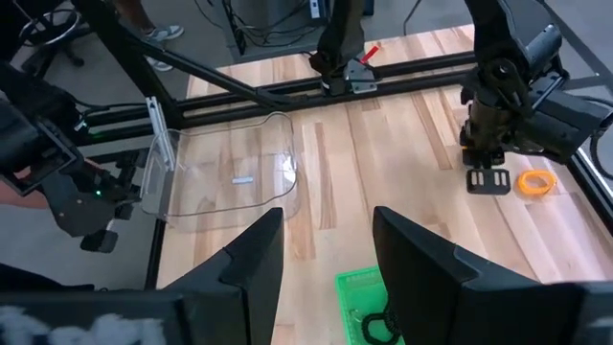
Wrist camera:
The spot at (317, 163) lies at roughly 24 in from the camera.
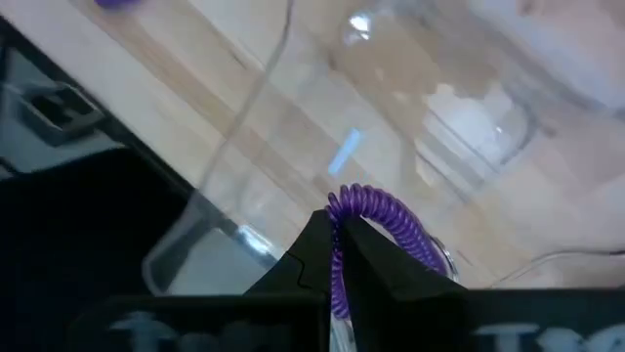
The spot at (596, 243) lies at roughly 9 in from the camera.
